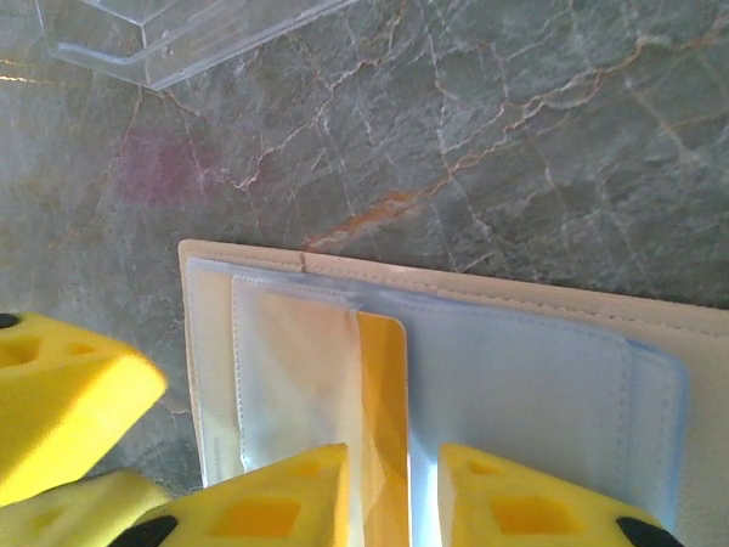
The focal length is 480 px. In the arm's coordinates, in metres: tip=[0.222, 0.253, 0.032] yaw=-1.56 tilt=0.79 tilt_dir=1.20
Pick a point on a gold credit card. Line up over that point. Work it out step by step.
Gold credit card: pixel (382, 401)
Where the gripper would land: (435, 442)
Offset right in the image ≈ -0.014 m
Offset up in the image ≈ 0.006 m
Image right, in the arm's axes = (cos(yaw), sin(yaw)) = (cos(-1.56), sin(-1.56)) = (0.011, -1.000)
Image up, in the arm's axes = (-sin(yaw), cos(yaw)) = (1.000, 0.011)
Move = offset right * image right + offset up * image up = -0.014 * (0.011, -1.000) + 0.006 * (1.000, 0.011) = (0.006, 0.014) m
Goal = tip + move = (0.222, 0.253) + (0.006, 0.014) = (0.228, 0.267) m
Distance to move = sqrt(0.006^2 + 0.014^2) = 0.015 m
Lined up already (within 0.02 m)? 0.015 < 0.02, so yes
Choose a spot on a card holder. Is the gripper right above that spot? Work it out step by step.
Card holder: pixel (728, 401)
Where the gripper would land: (435, 442)
Offset right in the image ≈ 0.049 m
Offset up in the image ≈ 0.022 m
Image right, in the arm's axes = (cos(yaw), sin(yaw)) = (cos(-1.56), sin(-1.56)) = (0.011, -1.000)
Image up, in the arm's axes = (-sin(yaw), cos(yaw)) = (1.000, 0.011)
Move = offset right * image right + offset up * image up = 0.049 * (0.011, -1.000) + 0.022 * (1.000, 0.011) = (0.023, -0.049) m
Goal = tip + move = (0.222, 0.253) + (0.023, -0.049) = (0.245, 0.204) m
Distance to move = sqrt(0.023^2 + (-0.049)^2) = 0.054 m
Lined up (within 0.02 m)? 0.054 >= 0.02, so no
